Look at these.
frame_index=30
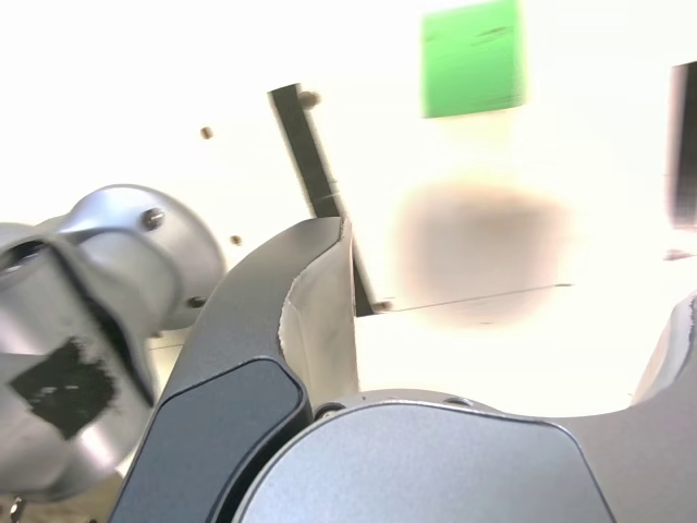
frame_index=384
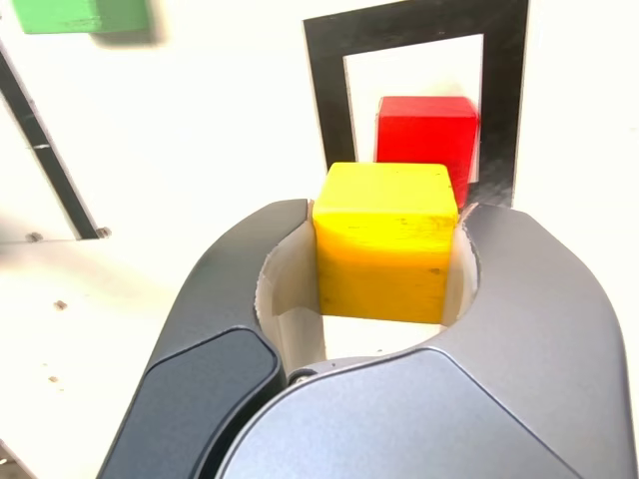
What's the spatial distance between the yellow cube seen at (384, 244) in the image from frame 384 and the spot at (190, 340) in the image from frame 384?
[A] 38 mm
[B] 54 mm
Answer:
[B]
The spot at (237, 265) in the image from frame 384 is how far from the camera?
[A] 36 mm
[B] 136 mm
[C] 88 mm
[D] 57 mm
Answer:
[C]
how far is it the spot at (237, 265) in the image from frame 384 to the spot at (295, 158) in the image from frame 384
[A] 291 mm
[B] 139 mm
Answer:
[B]
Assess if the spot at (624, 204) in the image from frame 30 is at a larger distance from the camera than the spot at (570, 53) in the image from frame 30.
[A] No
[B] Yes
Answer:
[B]
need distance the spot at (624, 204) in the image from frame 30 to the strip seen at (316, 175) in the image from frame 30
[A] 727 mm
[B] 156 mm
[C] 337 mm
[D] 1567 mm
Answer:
[B]
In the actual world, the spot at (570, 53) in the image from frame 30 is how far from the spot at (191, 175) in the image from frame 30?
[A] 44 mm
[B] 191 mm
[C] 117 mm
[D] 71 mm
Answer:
[B]
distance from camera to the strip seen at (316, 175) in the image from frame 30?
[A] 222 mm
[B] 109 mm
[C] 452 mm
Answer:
[A]
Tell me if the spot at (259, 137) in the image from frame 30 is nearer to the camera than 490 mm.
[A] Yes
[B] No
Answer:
[A]
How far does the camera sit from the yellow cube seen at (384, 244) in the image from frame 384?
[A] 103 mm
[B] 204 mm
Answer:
[A]
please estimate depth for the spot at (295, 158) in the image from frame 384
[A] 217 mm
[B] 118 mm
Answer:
[A]
